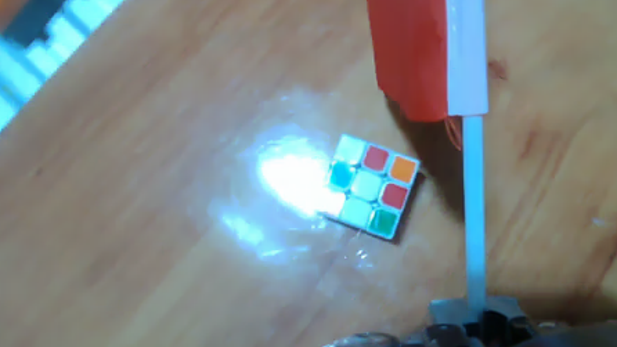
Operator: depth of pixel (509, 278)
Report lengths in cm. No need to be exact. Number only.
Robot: 44
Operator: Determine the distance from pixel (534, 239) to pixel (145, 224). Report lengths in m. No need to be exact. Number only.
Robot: 0.28
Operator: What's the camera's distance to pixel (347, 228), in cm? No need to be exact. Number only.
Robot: 46
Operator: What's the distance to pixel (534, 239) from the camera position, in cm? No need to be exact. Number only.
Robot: 45
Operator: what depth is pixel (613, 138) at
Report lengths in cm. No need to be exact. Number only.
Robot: 45
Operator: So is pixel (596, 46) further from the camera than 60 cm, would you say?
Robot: No.
